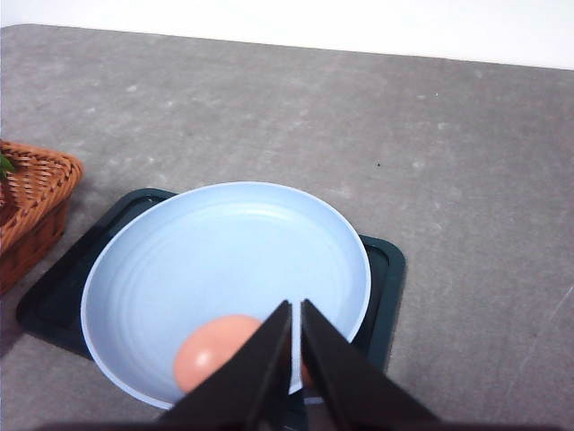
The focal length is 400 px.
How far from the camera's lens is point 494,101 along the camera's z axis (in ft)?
1.66

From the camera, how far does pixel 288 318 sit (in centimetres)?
10.8

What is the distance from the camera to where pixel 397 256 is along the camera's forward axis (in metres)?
0.32

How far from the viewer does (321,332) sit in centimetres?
9.9

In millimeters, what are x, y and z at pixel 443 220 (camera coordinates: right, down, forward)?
(132, 5, 360)

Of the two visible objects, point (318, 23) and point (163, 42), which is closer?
point (318, 23)

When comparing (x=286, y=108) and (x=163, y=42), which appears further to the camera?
(x=163, y=42)

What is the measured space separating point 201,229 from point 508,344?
0.25m

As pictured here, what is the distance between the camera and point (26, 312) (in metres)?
0.30

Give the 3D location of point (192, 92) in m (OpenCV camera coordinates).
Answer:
(-0.139, -0.167, 0.554)

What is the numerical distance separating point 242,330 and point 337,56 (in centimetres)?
50.1

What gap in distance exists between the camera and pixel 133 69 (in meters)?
0.61

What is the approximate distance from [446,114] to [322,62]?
212 millimetres

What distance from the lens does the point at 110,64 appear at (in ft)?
2.06

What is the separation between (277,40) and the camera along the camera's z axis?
65.9 cm

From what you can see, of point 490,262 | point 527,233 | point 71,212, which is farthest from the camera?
point 71,212

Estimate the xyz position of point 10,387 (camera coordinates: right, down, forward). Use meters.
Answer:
(-0.186, 0.113, 0.264)

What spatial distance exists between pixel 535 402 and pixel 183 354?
0.21 meters

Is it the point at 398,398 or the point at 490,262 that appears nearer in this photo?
the point at 398,398

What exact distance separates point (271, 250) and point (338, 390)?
0.850ft

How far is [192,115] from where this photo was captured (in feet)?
1.67

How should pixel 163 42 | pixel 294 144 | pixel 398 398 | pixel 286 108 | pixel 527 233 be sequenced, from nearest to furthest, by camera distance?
pixel 398 398, pixel 527 233, pixel 294 144, pixel 286 108, pixel 163 42

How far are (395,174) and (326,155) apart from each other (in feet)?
0.25
